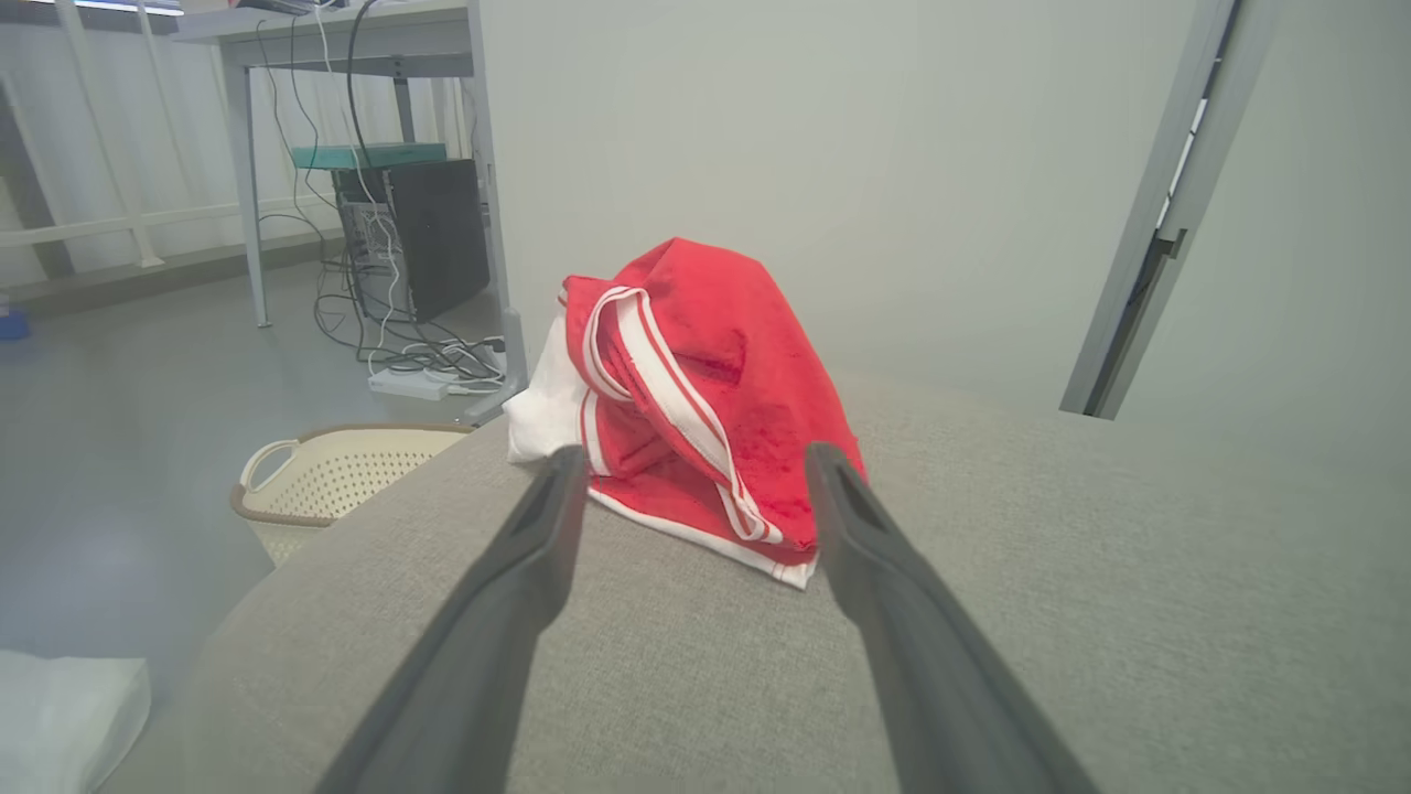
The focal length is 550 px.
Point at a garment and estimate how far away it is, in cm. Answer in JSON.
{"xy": [706, 386], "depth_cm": 28.8}
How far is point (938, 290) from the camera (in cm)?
72.6
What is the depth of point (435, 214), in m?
1.75
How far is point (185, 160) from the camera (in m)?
2.10
